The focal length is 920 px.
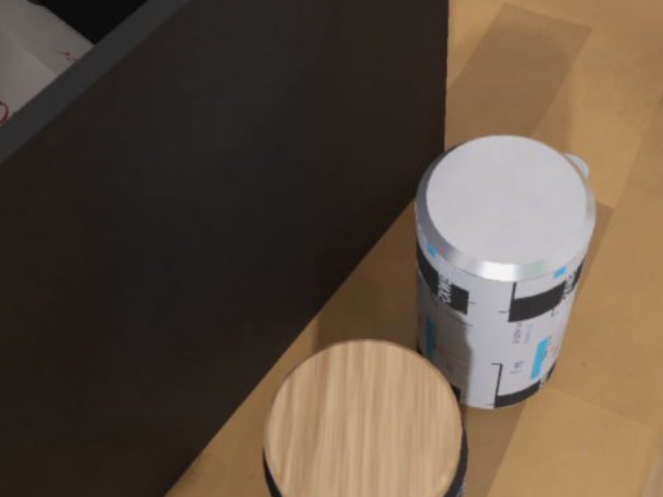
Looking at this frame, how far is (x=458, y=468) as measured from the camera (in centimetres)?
29.8

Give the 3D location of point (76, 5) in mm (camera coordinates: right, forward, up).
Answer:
(-158, 582, 151)

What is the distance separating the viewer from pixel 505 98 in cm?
51.8

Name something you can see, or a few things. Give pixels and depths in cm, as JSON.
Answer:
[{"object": "can", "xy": [499, 265], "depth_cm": 31.9}, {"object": "jar", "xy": [368, 473], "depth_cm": 28.2}]

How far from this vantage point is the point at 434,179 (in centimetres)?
34.1

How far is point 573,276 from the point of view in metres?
0.338

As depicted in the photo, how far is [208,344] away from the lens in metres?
0.374

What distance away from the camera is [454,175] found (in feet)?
1.118

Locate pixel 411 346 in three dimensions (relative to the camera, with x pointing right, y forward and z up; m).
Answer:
(0.038, 0.440, -0.047)

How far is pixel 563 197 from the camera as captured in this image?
33.2 centimetres

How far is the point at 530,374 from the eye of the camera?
39.1 centimetres
